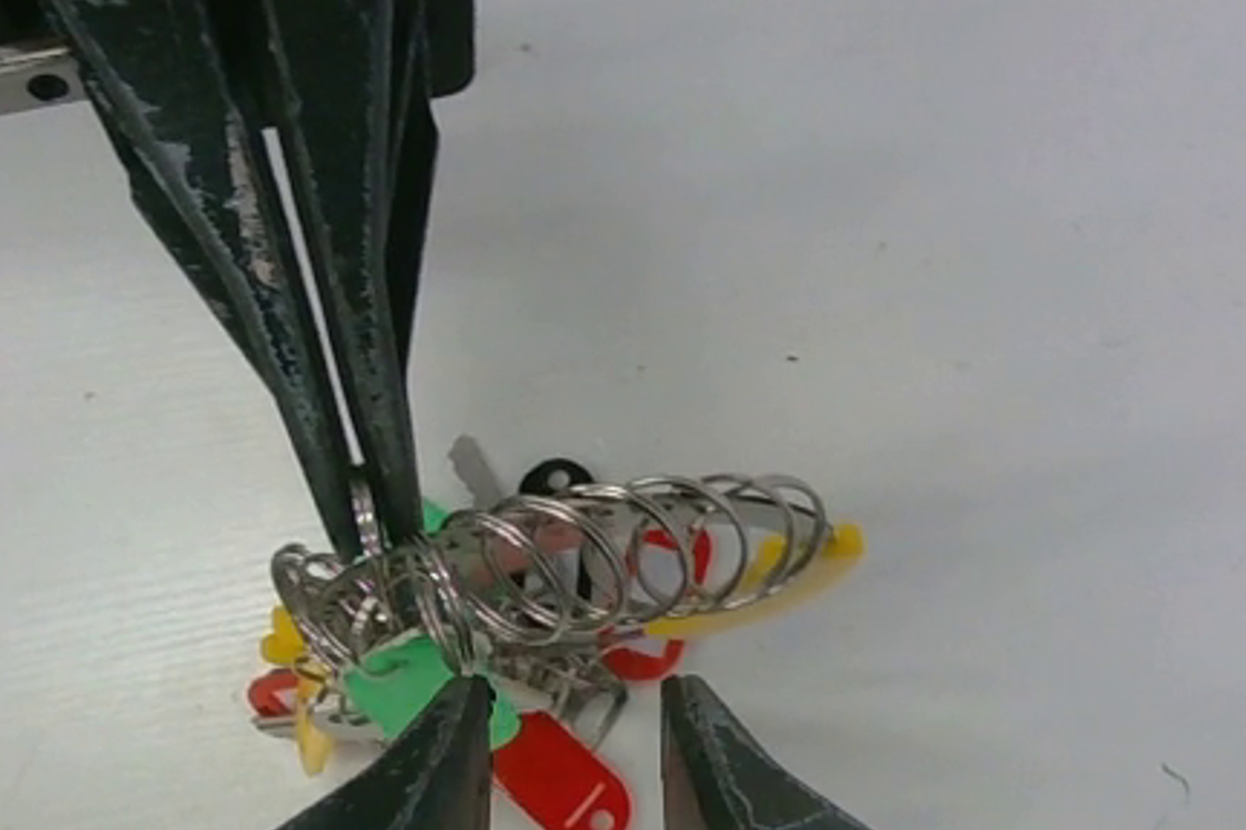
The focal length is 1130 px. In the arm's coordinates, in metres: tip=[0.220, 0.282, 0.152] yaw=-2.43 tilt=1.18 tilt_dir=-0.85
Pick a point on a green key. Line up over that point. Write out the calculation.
Green key: at (402, 678)
Spot straight below the gripper: (587, 792)
Error right in the picture ≈ -0.028 m
Error up in the picture ≈ 0.009 m
Picture right, in the arm's axes = (cos(yaw), sin(yaw)) = (cos(-2.43), sin(-2.43)) = (-0.757, -0.653)
Picture up, in the arm's axes = (-sin(yaw), cos(yaw)) = (0.653, -0.757)
Move = error right × picture right + error up × picture up = -0.028 × (-0.757, -0.653) + 0.009 × (0.653, -0.757) = (0.027, 0.011) m
Goal = tip + move = (0.220, 0.282) + (0.027, 0.011) = (0.247, 0.293) m
Distance to move = √(0.027² + 0.011²) = 0.029 m
Lined up before moving (within 0.02 m)? 0.029 ≥ 0.02, so no
